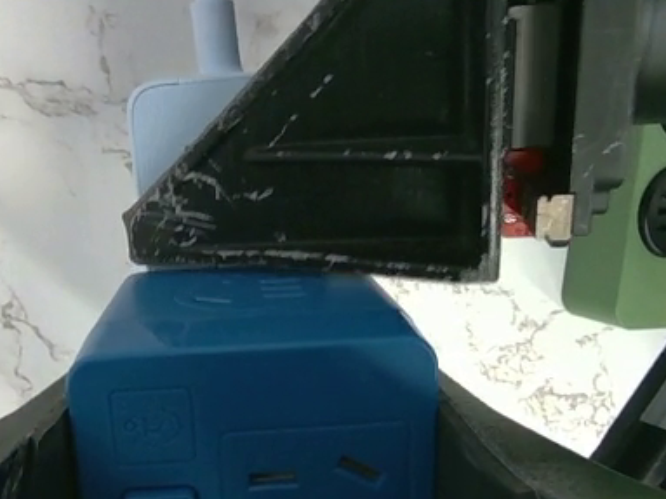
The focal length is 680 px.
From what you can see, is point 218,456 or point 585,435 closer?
point 218,456

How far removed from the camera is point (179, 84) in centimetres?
15.7

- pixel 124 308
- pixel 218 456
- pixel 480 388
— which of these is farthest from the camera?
pixel 480 388

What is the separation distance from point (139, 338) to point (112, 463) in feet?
0.07

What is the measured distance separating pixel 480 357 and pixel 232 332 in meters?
0.20

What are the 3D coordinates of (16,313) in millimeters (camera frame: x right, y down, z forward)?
(-100, 20, 207)

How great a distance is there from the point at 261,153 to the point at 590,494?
0.300ft

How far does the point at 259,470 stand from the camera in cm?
10.5

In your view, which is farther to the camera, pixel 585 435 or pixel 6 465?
pixel 585 435

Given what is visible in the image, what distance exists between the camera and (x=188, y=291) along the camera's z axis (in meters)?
0.14

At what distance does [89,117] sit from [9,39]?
3.1cm

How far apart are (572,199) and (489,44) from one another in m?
0.03

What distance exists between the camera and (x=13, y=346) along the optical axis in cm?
20.8

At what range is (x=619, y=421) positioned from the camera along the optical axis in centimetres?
34.0

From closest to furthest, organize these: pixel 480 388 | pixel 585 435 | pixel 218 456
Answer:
pixel 218 456, pixel 480 388, pixel 585 435

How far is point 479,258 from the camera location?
0.448 feet

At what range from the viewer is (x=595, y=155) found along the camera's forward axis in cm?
13.1

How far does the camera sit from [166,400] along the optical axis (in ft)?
0.33

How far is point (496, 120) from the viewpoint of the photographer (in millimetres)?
128

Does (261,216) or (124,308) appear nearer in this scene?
(124,308)

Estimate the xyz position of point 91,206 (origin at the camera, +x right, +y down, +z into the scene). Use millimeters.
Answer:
(-77, -14, 212)

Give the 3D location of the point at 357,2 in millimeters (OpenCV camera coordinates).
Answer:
(4, -46, 130)

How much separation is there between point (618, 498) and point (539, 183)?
0.246ft
